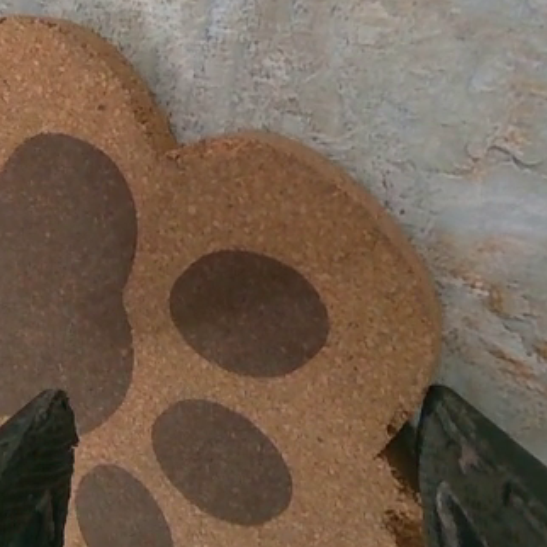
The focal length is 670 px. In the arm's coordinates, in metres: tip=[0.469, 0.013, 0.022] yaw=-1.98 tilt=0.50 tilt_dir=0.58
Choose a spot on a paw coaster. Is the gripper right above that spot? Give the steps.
Paw coaster: pixel (140, 315)
Where the gripper would land: (262, 403)
Gap right in the picture ~ -0.021 m
Gap up in the picture ~ 0.011 m
Picture right, in the arm's axes = (cos(yaw), sin(yaw)) = (cos(-1.98), sin(-1.98)) = (-0.398, -0.917)
Picture up, in the arm's axes = (-sin(yaw), cos(yaw)) = (0.917, -0.398)
Move = gap right * picture right + gap up * picture up = -0.021 * (-0.398, -0.917) + 0.011 * (0.917, -0.398) = (0.018, 0.015) m
Goal = tip + move = (0.469, 0.013) + (0.018, 0.015) = (0.487, 0.028) m
Distance to move = sqrt(0.018**2 + 0.015**2) = 0.023 m
Lined up (within 0.02 m)? 0.023 >= 0.02, so no
